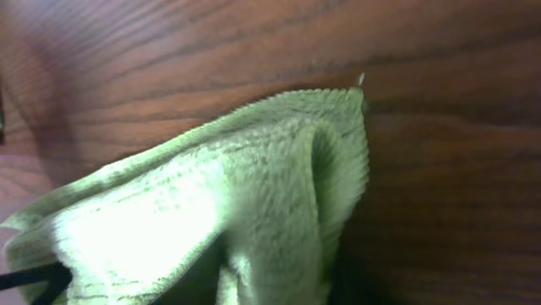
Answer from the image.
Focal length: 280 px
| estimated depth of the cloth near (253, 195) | 8 cm. |
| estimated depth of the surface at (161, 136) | 14 cm. |
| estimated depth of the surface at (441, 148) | 7 cm. |
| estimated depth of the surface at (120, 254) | 16 cm. |
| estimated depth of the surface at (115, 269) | 16 cm. |
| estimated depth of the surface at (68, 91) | 20 cm. |
